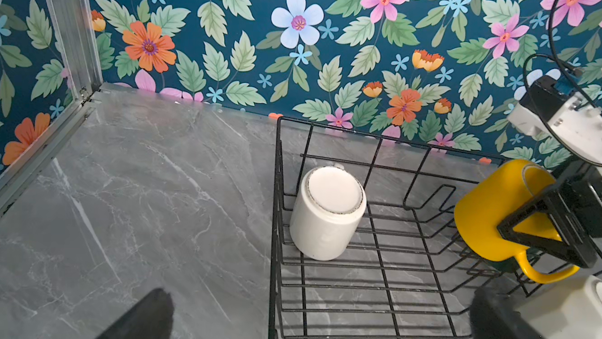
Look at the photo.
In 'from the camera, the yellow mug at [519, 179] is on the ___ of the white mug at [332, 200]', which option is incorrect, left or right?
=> Left.
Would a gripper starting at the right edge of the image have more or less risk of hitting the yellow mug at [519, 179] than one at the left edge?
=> More.
